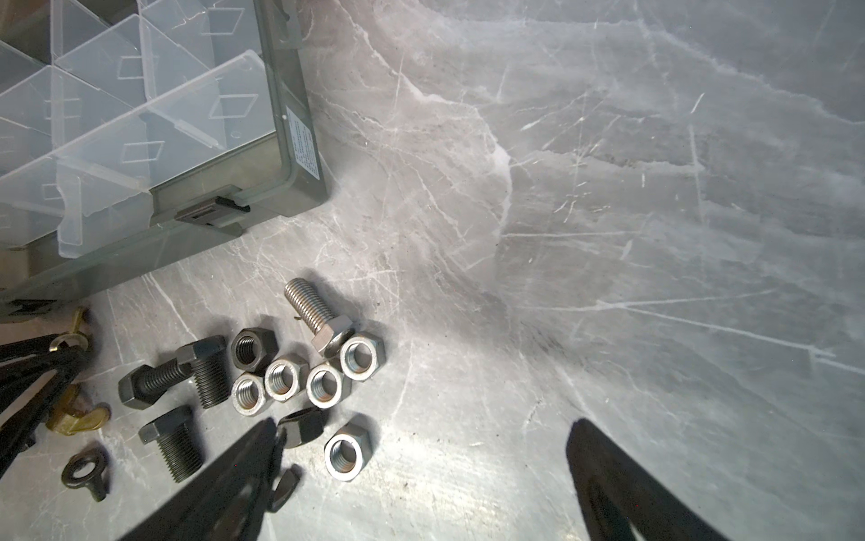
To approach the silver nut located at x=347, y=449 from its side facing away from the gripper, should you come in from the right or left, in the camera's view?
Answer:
Left.
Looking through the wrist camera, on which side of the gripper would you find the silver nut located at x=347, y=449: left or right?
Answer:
Left.
